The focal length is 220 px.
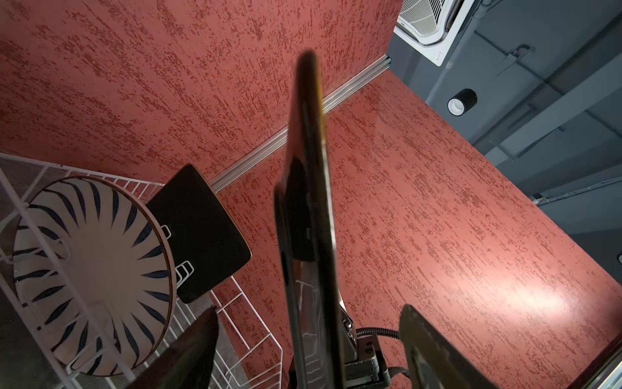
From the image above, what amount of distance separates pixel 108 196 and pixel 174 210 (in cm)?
20.1

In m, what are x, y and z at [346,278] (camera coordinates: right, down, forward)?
(0.114, 0.240, 0.660)

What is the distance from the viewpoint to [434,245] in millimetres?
664

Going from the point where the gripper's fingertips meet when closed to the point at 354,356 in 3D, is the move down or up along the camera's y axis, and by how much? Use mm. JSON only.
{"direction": "down", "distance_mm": 94}

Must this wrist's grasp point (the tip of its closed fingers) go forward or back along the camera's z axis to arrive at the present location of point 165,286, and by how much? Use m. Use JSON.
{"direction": "forward", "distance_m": 0.131}

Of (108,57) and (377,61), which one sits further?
(377,61)

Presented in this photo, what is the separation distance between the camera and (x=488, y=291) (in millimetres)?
618

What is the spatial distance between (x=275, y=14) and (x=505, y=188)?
2.642 feet

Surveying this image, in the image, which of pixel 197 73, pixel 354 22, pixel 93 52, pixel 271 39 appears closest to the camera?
pixel 93 52

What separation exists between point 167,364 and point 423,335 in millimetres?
82

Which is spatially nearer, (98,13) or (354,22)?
(98,13)

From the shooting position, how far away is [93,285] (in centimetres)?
24.1

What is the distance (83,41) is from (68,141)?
0.615 feet

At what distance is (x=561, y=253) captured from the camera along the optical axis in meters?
0.629

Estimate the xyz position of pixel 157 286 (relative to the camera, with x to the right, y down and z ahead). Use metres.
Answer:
(-0.156, 0.091, 0.227)

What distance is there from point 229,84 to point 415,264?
684mm

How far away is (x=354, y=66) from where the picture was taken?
2.523ft

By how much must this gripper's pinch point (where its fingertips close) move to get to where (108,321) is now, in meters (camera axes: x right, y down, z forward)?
(-0.221, 0.082, 0.148)

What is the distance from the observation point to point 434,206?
69.7 cm

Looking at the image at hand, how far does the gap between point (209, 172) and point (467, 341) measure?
0.885m

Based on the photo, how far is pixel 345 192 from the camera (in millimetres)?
736

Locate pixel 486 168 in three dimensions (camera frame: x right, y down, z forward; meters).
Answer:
(0.581, -0.075, 0.716)

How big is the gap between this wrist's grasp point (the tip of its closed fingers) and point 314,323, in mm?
28

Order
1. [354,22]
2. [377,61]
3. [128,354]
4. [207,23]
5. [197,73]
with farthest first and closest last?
[377,61], [354,22], [197,73], [207,23], [128,354]

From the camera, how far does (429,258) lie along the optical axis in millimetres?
655

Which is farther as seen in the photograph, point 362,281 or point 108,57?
point 362,281

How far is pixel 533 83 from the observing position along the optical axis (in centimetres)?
218.1
